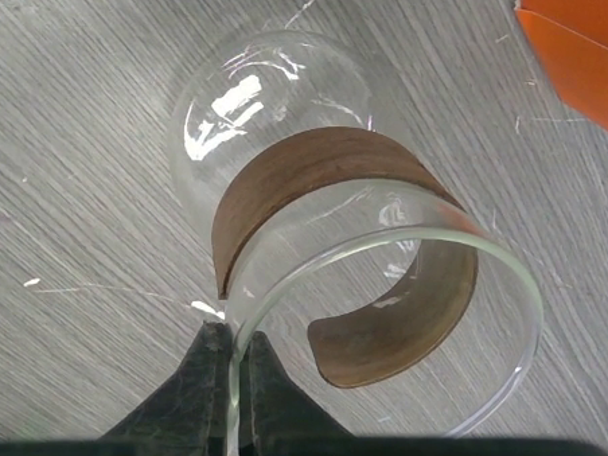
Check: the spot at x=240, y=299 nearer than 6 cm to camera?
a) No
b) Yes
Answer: a
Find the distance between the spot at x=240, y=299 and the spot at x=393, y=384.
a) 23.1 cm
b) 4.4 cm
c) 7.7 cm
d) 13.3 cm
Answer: a
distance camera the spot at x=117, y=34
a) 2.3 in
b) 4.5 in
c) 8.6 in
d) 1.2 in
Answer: c
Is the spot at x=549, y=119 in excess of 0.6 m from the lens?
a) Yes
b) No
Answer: b
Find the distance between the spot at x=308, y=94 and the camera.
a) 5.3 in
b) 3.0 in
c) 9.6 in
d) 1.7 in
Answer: c
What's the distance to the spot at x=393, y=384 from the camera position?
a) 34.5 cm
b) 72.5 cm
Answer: a
